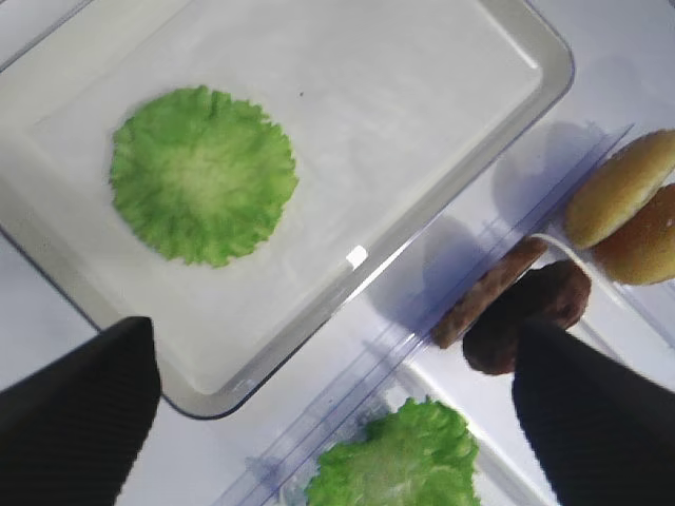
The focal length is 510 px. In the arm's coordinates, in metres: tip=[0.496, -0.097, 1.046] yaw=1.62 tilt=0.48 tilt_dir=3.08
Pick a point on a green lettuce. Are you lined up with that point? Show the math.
Green lettuce: pixel (203, 171)
Spot straight below the gripper: (316, 307)
Error right in the image ≈ -0.075 m
Error up in the image ≈ 0.088 m
Image right, in the arm's axes = (cos(yaw), sin(yaw)) = (cos(1.62), sin(1.62)) = (-0.049, 0.999)
Image up, in the arm's axes = (-sin(yaw), cos(yaw)) = (-0.999, -0.049)
Move = error right · image right + error up · image up = -0.075 · (-0.049, 0.999) + 0.088 · (-0.999, -0.049) = (-0.084, -0.079) m
Target = tip + move = (0.496, -0.097) + (-0.084, -0.079) = (0.412, -0.176) m
Length of the move = √((-0.084)² + (-0.079)²) = 0.115 m
Lined up (within 0.02 m)? 0.115 ≥ 0.02, so no
